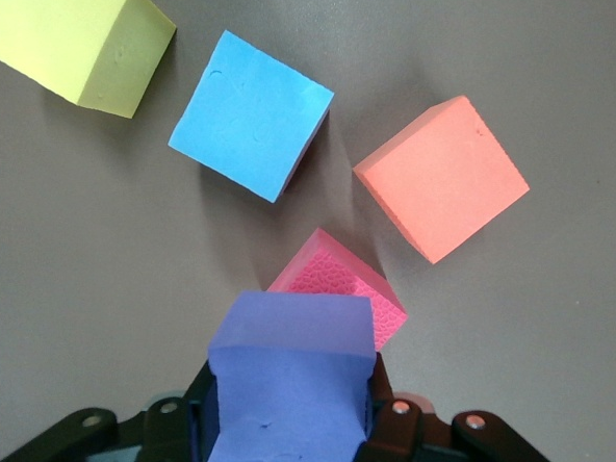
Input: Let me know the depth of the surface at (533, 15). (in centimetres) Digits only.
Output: 24
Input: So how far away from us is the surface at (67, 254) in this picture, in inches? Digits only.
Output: 11
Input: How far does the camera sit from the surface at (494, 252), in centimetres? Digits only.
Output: 26
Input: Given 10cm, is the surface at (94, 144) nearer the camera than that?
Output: no
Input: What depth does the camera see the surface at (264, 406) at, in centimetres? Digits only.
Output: 14
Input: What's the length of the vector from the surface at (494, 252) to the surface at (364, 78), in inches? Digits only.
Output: 6
